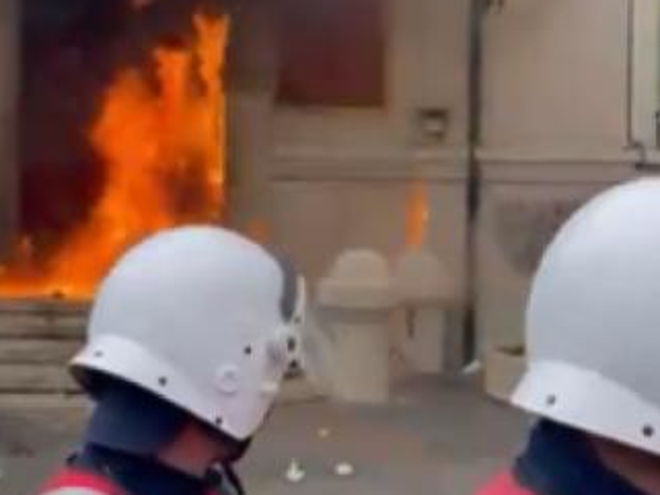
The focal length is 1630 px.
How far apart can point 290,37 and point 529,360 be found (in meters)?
12.3

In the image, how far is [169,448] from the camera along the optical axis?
264 centimetres

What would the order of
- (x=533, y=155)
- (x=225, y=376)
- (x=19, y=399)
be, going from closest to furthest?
(x=225, y=376)
(x=19, y=399)
(x=533, y=155)

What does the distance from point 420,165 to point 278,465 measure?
4.95 meters

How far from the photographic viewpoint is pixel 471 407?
38.9 ft

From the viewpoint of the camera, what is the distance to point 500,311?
1378cm

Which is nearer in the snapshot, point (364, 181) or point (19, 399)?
point (19, 399)

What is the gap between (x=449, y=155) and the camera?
1399cm

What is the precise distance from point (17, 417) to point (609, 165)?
5.34m

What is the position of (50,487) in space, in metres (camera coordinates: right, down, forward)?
(-0.45, 0.38, 2.65)

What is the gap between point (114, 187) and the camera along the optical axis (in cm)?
1441

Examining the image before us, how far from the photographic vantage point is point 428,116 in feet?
45.9

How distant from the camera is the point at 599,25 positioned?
13444 millimetres

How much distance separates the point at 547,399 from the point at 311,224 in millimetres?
12194

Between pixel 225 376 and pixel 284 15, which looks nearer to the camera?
pixel 225 376

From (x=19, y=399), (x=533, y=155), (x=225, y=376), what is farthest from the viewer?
(x=533, y=155)

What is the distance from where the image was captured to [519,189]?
1379 cm

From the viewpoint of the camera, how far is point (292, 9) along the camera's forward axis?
13996mm

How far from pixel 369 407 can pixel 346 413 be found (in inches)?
13.7

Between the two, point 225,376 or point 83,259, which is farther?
point 83,259

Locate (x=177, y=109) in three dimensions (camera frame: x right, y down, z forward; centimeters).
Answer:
(-132, -120, 1423)

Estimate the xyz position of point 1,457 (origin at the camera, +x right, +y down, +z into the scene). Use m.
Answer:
(-1.93, 1.23, 9.75)

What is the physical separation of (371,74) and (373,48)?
0.23 metres
